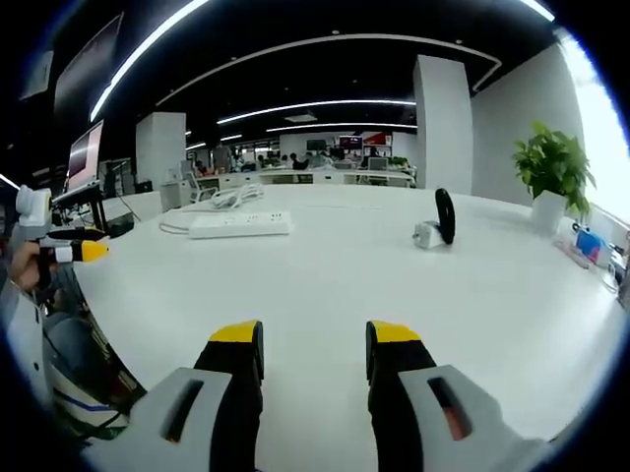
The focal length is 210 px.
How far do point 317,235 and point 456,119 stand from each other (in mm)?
3537

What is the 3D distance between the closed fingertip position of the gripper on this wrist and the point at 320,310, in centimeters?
5.1

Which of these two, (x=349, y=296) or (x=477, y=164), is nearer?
(x=349, y=296)

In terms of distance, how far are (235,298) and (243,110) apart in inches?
222.61

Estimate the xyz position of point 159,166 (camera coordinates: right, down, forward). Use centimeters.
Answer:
(-332.7, -146.3, 340.7)

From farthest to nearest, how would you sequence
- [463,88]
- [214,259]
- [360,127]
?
[360,127] → [463,88] → [214,259]

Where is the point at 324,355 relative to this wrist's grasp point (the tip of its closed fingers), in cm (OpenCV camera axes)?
(-0.4, 3.1, 0.2)

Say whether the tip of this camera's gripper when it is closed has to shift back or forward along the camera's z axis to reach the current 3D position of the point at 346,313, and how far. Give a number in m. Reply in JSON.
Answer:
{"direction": "forward", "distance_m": 0.044}

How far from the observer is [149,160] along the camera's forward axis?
3.25 meters

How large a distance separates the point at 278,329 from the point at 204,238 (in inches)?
10.98

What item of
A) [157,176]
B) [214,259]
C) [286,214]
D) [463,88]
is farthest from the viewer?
[157,176]

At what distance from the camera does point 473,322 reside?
0.13m

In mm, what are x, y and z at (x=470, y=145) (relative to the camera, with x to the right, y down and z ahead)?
(2575, -1477, 2477)

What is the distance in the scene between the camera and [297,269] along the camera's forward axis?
248mm

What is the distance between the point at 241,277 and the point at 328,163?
3429mm

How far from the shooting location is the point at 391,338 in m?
0.08

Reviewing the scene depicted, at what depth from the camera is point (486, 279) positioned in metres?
0.19

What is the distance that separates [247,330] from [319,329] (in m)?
0.08

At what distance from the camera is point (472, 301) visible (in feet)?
0.52

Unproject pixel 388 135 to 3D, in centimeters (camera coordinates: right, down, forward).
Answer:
(201.9, -270.0, 494.5)

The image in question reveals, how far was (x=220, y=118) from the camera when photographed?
178.69 inches

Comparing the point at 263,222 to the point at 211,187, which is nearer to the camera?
the point at 263,222

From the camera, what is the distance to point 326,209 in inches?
21.16

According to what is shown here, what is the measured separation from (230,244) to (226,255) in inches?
1.66

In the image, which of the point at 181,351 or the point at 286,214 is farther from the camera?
the point at 286,214

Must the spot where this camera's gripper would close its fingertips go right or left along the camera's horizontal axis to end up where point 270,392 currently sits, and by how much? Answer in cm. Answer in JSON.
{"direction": "left", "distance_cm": 3.8}

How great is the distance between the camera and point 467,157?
8.266 feet
